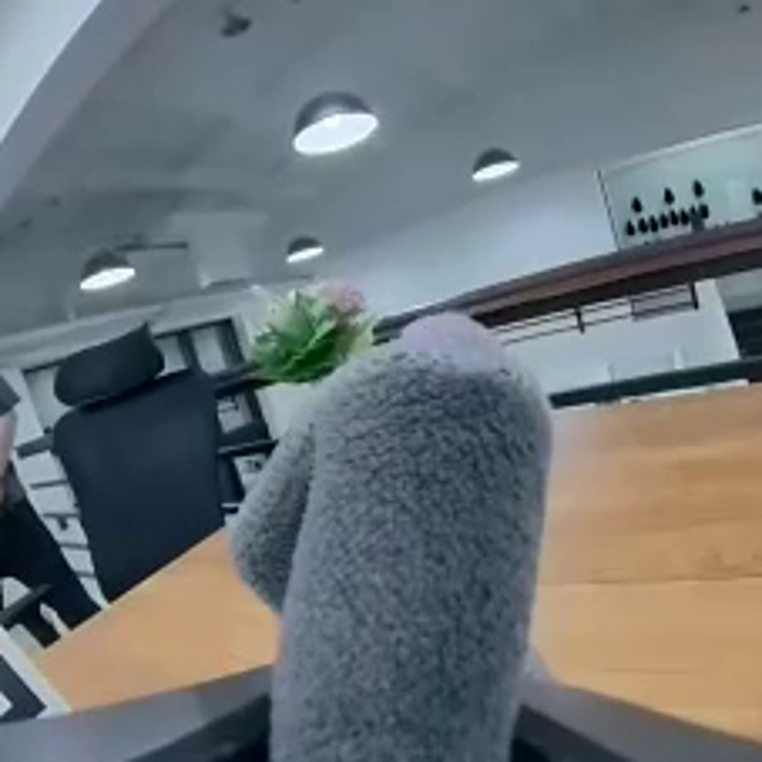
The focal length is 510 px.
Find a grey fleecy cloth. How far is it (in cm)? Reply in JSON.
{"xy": [391, 528], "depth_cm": 6.8}
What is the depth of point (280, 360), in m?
0.625
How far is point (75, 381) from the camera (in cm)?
121.8
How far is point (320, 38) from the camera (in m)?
3.066
